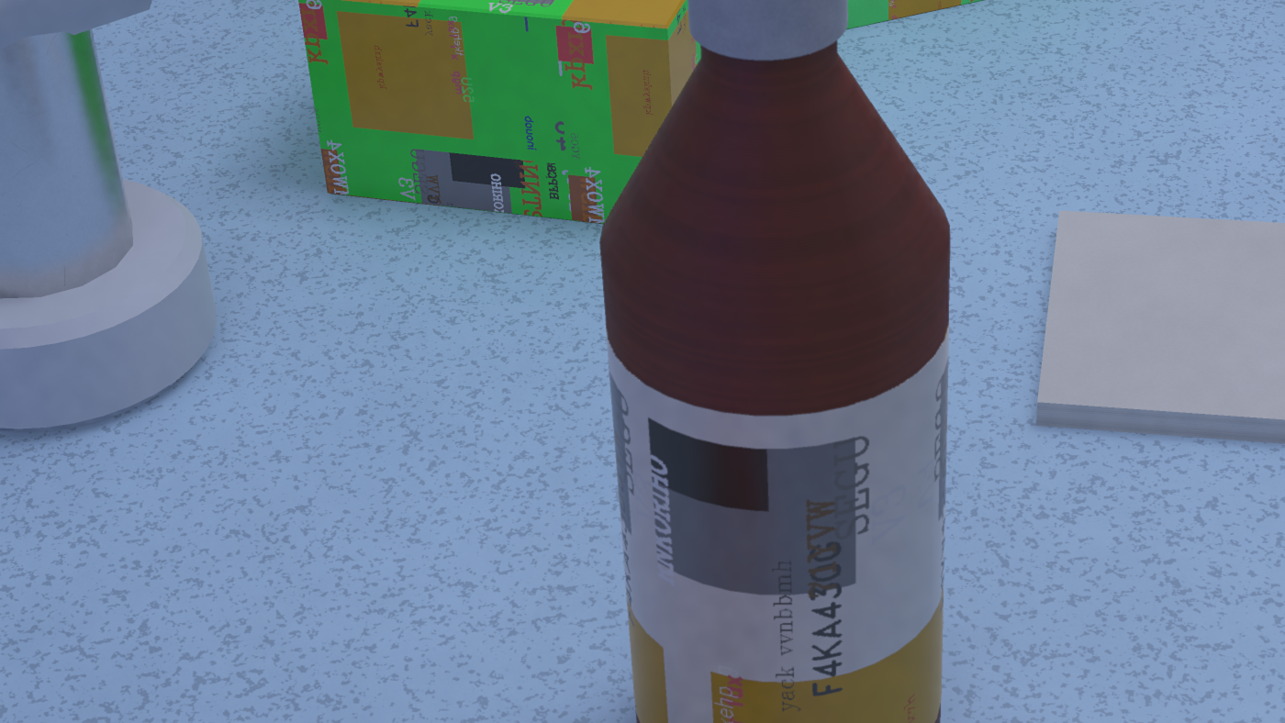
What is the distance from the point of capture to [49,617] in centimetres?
60.7

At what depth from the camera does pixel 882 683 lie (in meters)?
0.51

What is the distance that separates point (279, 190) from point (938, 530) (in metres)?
0.34

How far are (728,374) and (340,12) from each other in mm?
314

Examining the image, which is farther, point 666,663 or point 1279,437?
point 1279,437

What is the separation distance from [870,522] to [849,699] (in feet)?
0.15

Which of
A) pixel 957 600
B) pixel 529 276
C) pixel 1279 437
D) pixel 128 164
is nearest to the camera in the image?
pixel 957 600

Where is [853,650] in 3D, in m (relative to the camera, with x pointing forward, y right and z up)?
(0.498, 0.044, -0.060)

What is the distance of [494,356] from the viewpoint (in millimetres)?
692

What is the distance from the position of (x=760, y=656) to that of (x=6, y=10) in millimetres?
267

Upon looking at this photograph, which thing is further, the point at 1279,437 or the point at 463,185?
the point at 463,185

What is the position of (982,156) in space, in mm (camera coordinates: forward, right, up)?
(770, 109, 66)

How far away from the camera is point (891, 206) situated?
457mm

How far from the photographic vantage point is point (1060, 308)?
2.236ft

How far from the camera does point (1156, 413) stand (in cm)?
64.0

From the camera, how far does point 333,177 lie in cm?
76.8

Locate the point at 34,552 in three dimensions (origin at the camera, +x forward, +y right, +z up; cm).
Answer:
(62.8, -16.0, -5.0)

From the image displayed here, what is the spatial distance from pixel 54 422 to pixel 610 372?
0.24 m

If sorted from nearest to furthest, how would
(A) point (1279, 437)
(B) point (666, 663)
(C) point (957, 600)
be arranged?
(B) point (666, 663)
(C) point (957, 600)
(A) point (1279, 437)

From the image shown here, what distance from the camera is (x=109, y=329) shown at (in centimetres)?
65.9

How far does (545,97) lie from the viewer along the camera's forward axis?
2.386 feet

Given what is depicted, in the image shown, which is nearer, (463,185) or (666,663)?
(666,663)

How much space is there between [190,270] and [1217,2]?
38.7 centimetres
